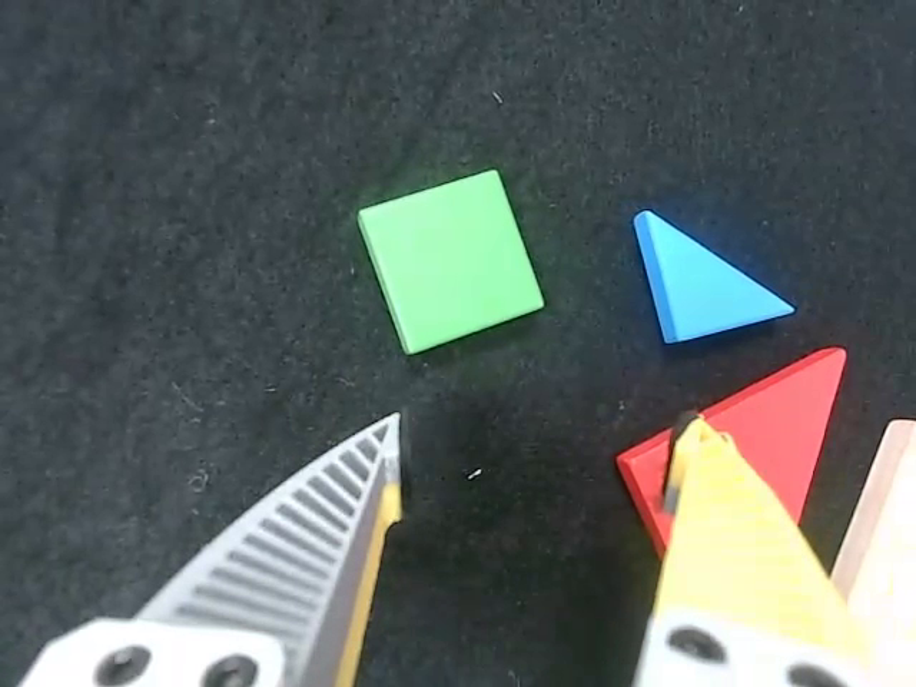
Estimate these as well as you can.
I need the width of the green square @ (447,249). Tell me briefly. To grasp the green square @ (447,249), the gripper must open about 35 mm.
